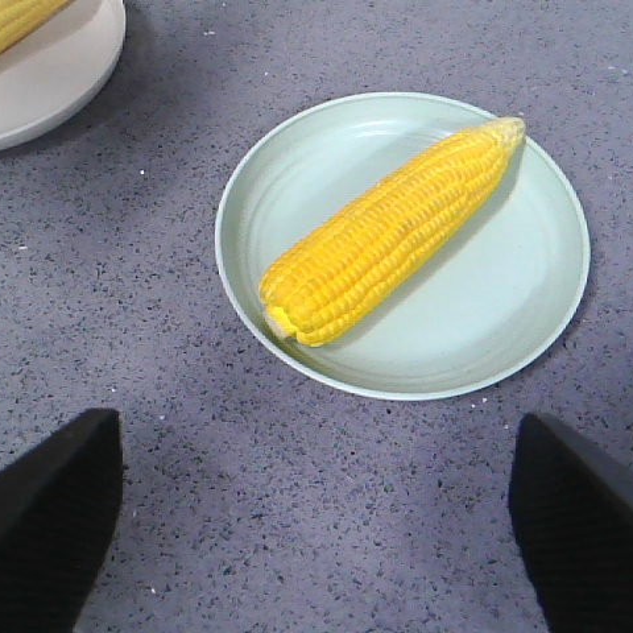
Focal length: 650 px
planar TCP move to the cream plate at pixel [32, 99]:
left by 17.2 centimetres, up by 3.8 centimetres
distance from camera to the cream plate at pixel [32, 99]:
39.6 centimetres
viewer distance to the pale green plate at pixel [509, 317]:
31.6 centimetres
the pale green plate at pixel [509, 317] side-to-side offset relative to the gripper:
right by 9.2 centimetres
